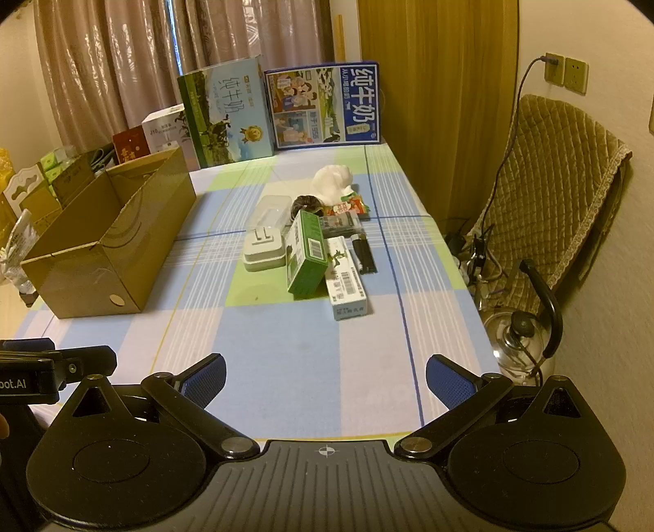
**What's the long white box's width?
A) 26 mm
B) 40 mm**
B

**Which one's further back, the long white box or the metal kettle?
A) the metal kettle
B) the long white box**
A

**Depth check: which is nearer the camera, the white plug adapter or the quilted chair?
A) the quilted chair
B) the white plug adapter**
B

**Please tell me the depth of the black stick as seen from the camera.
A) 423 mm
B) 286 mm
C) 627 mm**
A

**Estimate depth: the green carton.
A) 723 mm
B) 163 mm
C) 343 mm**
C

